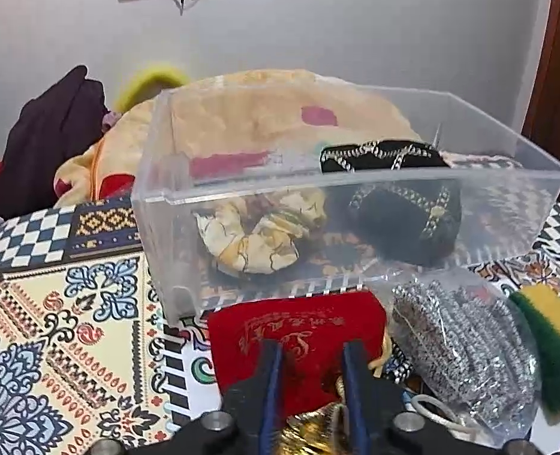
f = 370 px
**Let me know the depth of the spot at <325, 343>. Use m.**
I'd say 0.124m.

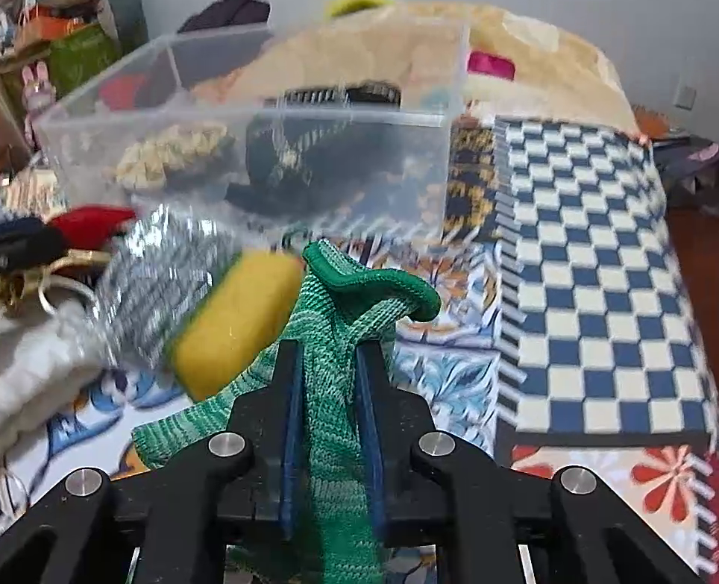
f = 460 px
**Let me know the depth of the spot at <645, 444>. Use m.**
I'd say 0.146m.

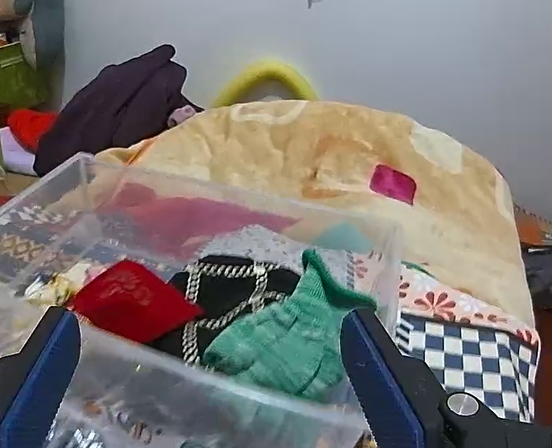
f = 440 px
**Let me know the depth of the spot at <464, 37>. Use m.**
I'd say 1.354m.

